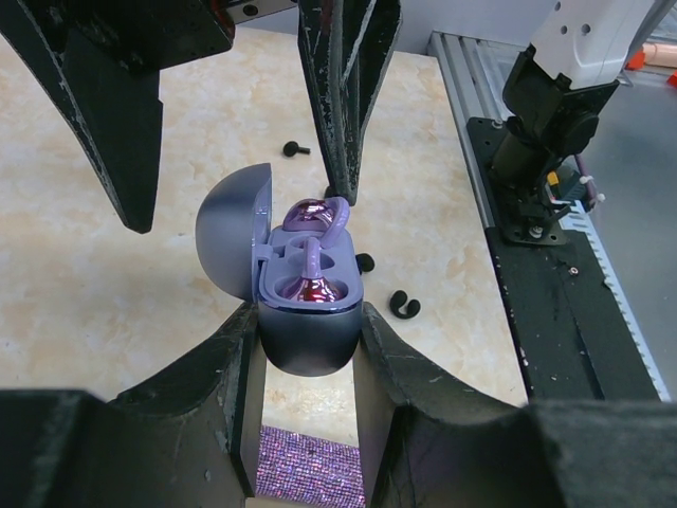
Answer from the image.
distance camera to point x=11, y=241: 368 mm
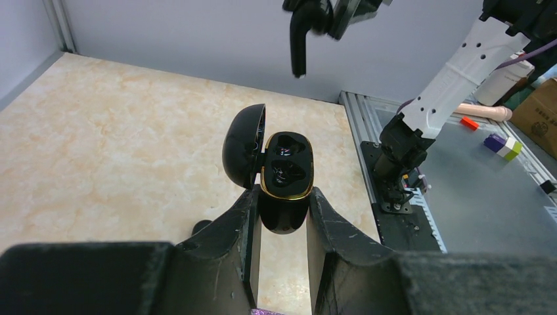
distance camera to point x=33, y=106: 534 mm
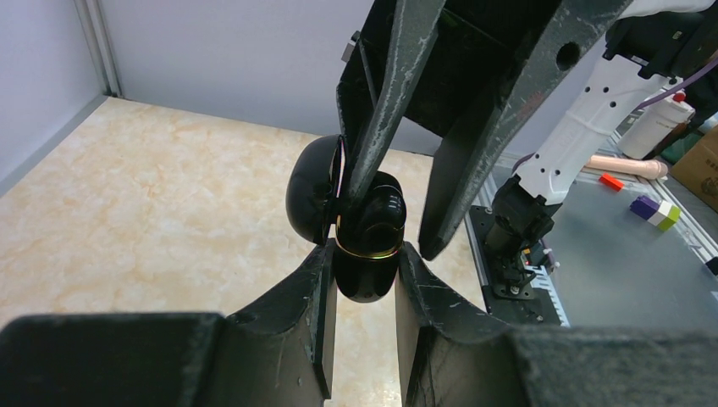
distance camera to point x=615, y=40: 412 mm
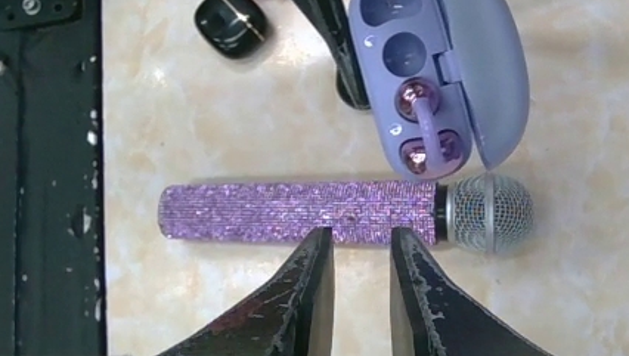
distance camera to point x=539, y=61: 422 mm
